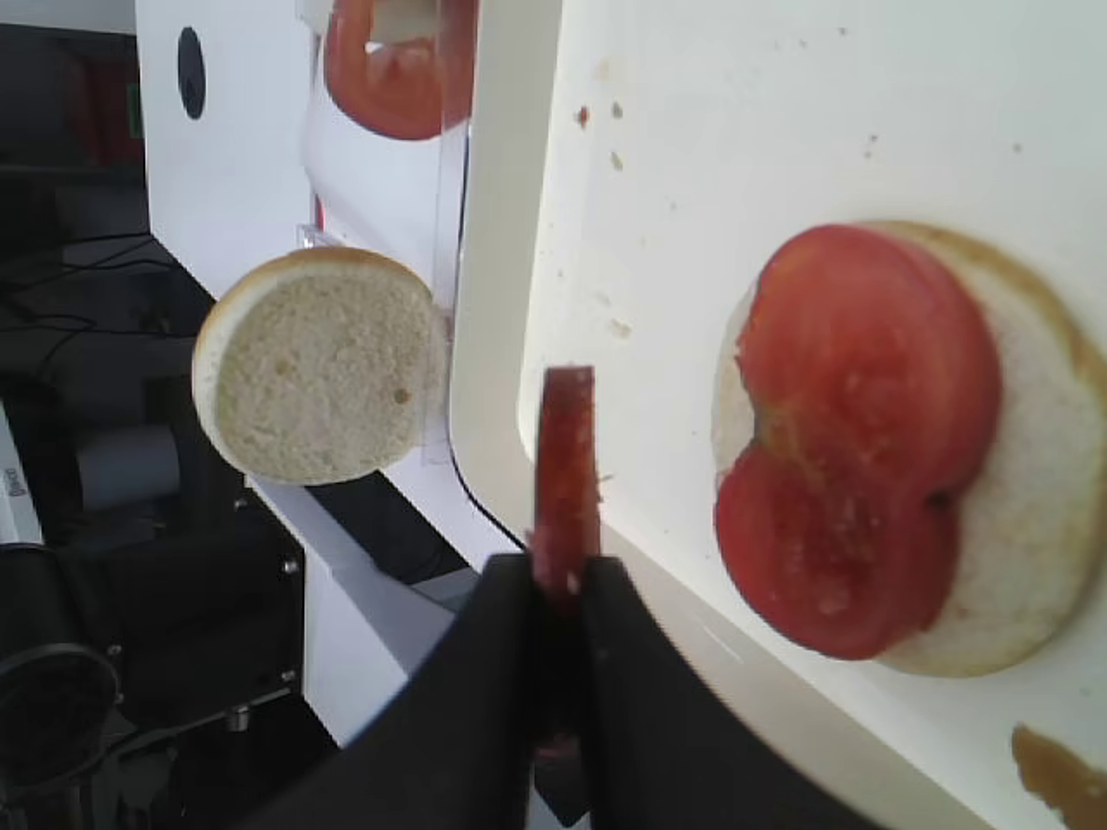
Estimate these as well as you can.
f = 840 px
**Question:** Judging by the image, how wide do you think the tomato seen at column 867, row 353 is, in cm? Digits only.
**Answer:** 4.7

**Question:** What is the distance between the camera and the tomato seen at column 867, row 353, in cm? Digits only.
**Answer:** 16.2

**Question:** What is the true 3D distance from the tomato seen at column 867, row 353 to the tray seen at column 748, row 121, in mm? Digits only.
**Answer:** 73

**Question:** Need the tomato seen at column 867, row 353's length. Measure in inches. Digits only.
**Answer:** 3.5

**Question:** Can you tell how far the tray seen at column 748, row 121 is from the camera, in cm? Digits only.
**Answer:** 20.5

